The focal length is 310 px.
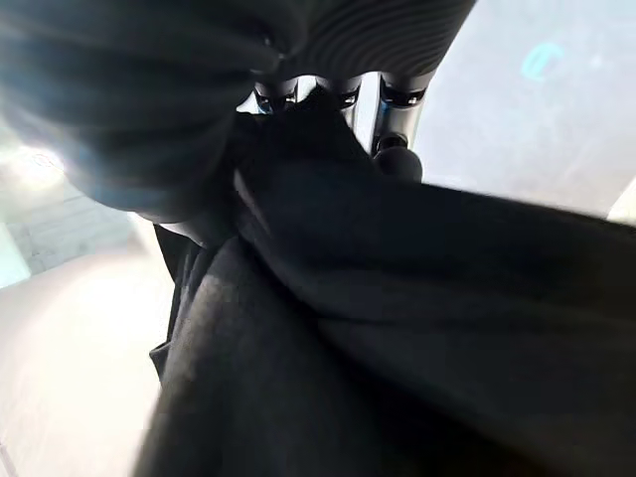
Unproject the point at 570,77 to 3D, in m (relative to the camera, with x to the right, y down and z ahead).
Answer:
(0.367, -0.241, 0.425)

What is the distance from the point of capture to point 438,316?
0.058 metres

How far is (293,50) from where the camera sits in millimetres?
65

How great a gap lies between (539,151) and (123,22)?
1.981ft

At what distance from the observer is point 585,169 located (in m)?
0.459

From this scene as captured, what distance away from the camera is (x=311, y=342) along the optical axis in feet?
0.205

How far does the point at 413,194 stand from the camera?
0.224 ft

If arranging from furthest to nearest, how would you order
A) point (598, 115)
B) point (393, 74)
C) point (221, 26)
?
point (598, 115), point (393, 74), point (221, 26)

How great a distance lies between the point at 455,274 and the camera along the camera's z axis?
6.0 cm

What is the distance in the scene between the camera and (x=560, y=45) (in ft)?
1.362

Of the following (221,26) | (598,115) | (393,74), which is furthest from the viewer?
(598,115)

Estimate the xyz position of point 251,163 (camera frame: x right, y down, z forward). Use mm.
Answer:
(-13, -24, 83)

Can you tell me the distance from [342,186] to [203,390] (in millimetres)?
53

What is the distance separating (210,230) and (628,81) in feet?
1.896

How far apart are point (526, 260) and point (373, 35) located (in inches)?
2.22

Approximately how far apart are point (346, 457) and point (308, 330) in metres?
0.023

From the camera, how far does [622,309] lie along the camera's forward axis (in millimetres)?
50

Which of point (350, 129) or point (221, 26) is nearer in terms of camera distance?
point (221, 26)

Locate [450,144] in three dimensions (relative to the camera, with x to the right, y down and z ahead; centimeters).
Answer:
(26.3, -19.3, 56.0)

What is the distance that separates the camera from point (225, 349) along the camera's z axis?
2.47 inches

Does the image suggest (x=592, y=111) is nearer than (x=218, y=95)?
No

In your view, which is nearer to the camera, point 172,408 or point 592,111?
point 172,408

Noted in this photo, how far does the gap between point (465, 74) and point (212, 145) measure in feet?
1.853
